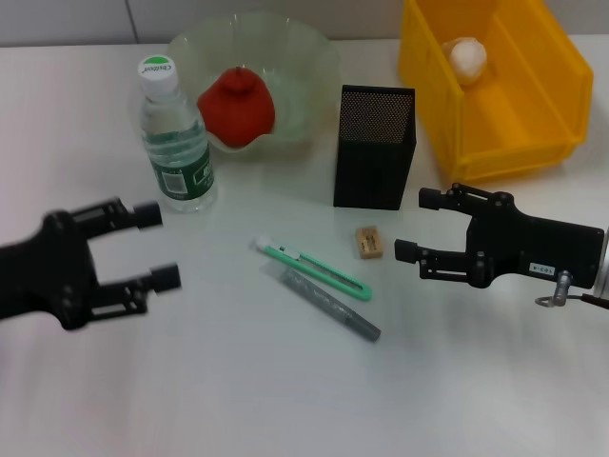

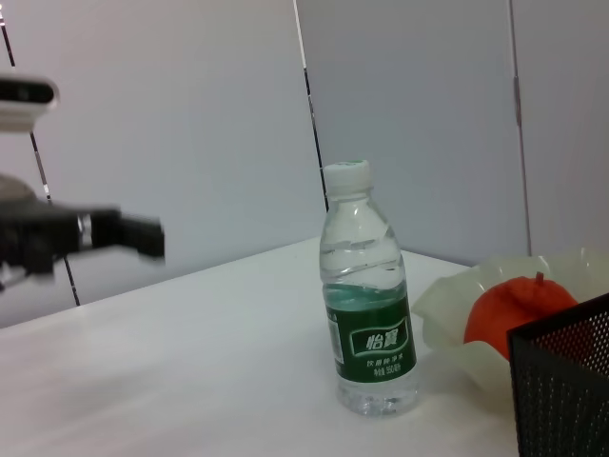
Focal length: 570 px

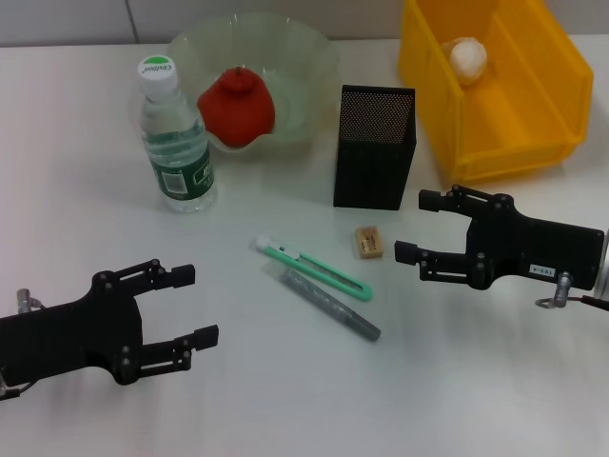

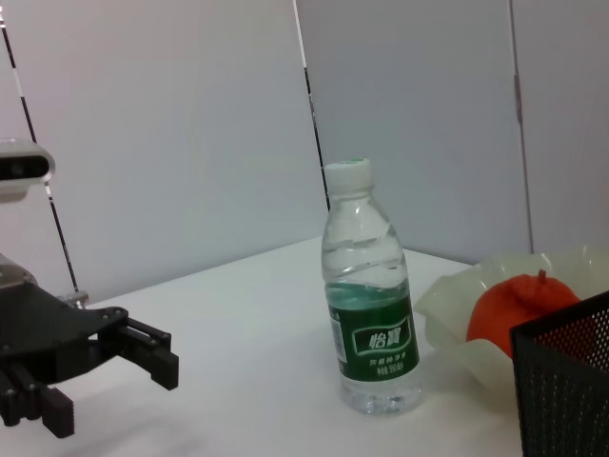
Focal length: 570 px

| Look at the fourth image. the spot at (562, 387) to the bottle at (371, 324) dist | 6.4 inches. |
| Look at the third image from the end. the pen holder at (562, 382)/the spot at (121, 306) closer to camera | The pen holder at (562, 382). |
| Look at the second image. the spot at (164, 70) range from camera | 31.9 inches. |
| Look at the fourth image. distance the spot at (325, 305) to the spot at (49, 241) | 15.9 inches. |
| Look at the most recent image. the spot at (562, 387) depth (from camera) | 9.3 inches. |
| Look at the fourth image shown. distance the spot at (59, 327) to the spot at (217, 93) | 22.4 inches. |
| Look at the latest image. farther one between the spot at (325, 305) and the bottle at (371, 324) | The spot at (325, 305). |
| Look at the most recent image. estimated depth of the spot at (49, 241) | 30.9 inches. |
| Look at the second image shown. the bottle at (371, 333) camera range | 15.2 inches. |
